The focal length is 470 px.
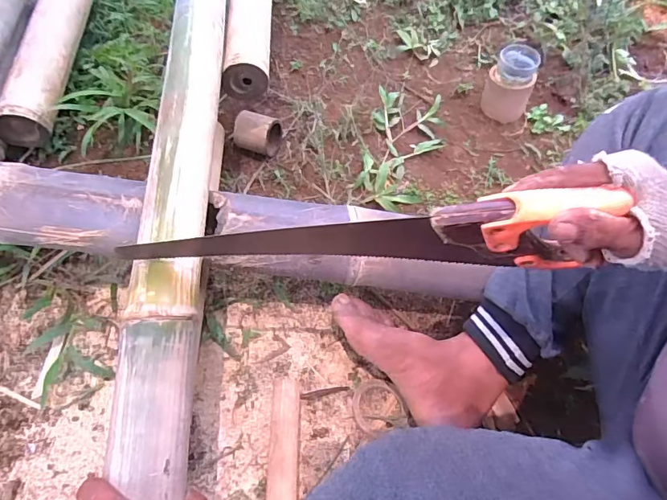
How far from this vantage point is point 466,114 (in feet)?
2.847

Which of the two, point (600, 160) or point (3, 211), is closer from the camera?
point (600, 160)

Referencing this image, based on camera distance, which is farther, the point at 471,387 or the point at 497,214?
the point at 471,387

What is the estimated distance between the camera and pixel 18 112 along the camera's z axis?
0.694 metres

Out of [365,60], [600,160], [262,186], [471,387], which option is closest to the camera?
[600,160]

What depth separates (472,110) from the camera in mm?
874

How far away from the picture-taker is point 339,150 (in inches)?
31.04

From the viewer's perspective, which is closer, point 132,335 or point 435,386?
point 132,335

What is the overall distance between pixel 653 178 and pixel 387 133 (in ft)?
1.748

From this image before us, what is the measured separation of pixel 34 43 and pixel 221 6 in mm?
330

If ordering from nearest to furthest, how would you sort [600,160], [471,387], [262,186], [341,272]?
[600,160] → [471,387] → [341,272] → [262,186]

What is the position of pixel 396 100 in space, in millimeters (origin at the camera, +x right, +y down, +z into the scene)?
(116, -274, 859)

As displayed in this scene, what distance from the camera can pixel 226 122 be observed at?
852mm

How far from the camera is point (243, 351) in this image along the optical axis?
2.031 ft

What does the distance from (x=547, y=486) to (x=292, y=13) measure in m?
1.001

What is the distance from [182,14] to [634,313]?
64.8cm

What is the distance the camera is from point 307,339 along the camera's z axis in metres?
0.632

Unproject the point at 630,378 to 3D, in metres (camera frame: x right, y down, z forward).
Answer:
(0.267, 0.115, 0.421)

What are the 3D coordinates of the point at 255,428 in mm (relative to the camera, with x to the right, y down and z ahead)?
(-95, 219, 572)

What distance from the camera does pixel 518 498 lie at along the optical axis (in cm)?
18.4

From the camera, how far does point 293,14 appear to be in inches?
38.53

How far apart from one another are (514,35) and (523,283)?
0.704 meters

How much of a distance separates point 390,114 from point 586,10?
1.679 feet
